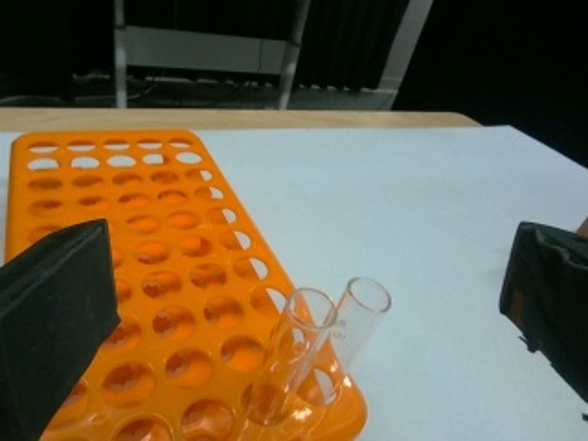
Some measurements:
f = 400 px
What's nearer the camera in this picture, the point at column 357, row 68 or the point at column 177, row 50? the point at column 177, row 50
Give me the direct distance from the point at column 70, row 258 to the point at column 67, row 335. (in inches) approximately 0.5in
Give me the depth of the point at column 465, row 206. (in inches) approximately 16.6in
How far apart, point to point, are the point at column 357, row 68 and the point at column 177, row 50, in inches? approximately 52.3in
Distance of the point at column 39, row 313 relative to the point at column 465, row 206, in inches? approximately 16.6in
For this image, is the camera closer to the point at column 184, row 361 or not, when compared with the point at column 70, row 258? (yes/no) no
For this image, is the point at column 67, row 335 less than 6in away from the camera? (yes/no) yes
